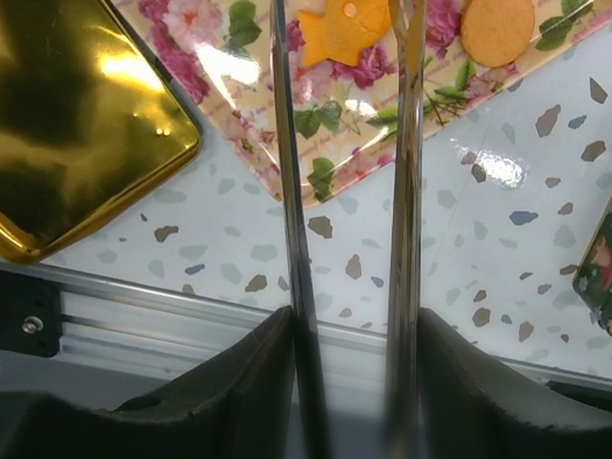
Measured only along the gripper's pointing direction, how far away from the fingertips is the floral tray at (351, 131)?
163mm
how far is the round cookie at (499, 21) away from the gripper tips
194mm
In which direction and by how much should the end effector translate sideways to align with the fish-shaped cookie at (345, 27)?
left: 7mm
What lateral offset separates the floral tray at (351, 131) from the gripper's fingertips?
left: 4mm
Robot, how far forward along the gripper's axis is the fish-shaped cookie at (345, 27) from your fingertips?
179mm
